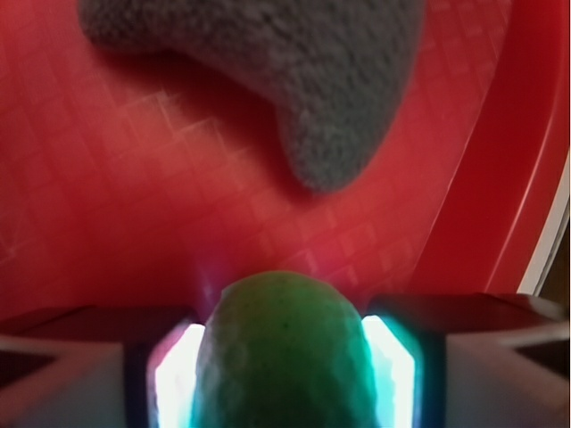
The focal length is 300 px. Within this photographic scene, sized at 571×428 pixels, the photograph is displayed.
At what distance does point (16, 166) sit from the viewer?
2.37 inches

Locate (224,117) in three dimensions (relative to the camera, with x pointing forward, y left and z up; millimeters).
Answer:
(67, 11, 23)

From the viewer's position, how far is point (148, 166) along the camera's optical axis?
6.6cm

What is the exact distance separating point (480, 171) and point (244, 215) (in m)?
0.064

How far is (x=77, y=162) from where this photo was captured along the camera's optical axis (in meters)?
0.063

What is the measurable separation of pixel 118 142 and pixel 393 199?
2.75 inches

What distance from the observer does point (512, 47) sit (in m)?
0.074

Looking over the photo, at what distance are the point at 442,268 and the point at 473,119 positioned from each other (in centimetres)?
4.3

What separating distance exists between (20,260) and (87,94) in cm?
4.1

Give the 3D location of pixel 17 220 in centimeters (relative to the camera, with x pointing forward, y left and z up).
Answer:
(6.2, 5.7, -0.1)

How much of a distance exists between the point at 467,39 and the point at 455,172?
3.6 centimetres

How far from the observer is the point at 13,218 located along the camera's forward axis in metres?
0.062

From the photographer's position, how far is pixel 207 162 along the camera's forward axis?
6.9cm

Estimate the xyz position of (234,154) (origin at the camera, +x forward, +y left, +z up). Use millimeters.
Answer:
(69, 9, 15)

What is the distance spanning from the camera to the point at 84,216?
65mm

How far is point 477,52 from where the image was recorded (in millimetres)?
75

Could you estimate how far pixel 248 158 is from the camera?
2.76 inches
